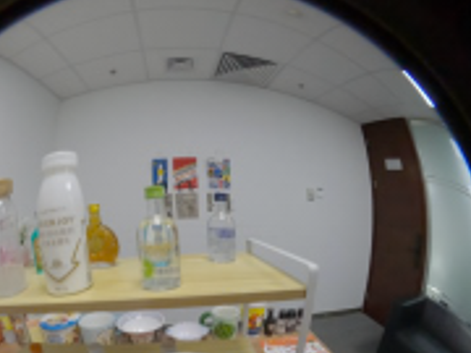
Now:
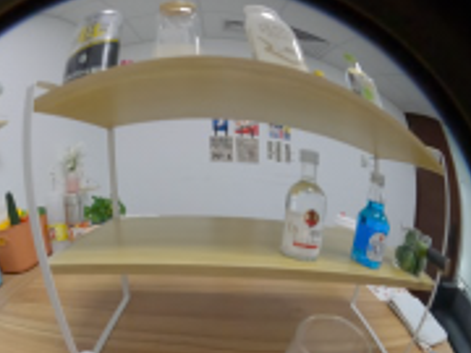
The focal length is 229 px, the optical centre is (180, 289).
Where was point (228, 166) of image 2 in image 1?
hidden
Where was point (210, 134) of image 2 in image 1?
hidden
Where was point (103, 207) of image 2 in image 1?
hidden
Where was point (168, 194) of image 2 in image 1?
hidden
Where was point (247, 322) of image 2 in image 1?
out of view
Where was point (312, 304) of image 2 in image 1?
out of view
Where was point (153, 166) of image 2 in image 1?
hidden
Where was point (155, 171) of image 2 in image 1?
hidden
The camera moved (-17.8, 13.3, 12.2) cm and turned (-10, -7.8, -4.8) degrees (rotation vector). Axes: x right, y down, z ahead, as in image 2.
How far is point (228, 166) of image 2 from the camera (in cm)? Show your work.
Same point in image 1: hidden, so can't triangulate
Depth by eye ~ 167.6 cm
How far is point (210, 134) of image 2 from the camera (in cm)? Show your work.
Same point in image 1: hidden, so can't triangulate
Depth by eye ~ 156.0 cm
